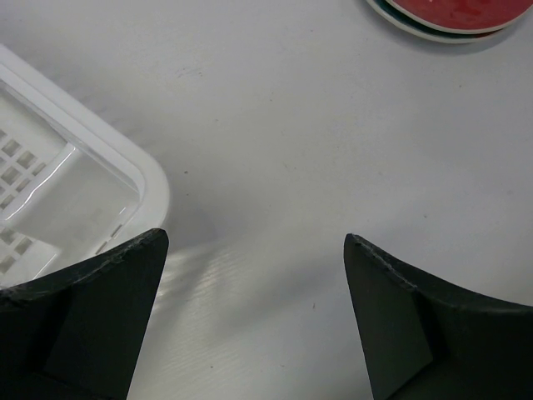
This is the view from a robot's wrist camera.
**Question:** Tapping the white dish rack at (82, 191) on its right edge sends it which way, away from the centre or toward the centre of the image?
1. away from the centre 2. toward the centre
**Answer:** 1

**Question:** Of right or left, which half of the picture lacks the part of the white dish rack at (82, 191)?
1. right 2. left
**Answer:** 1

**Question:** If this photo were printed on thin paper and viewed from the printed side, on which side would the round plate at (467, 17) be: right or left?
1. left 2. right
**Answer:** 2

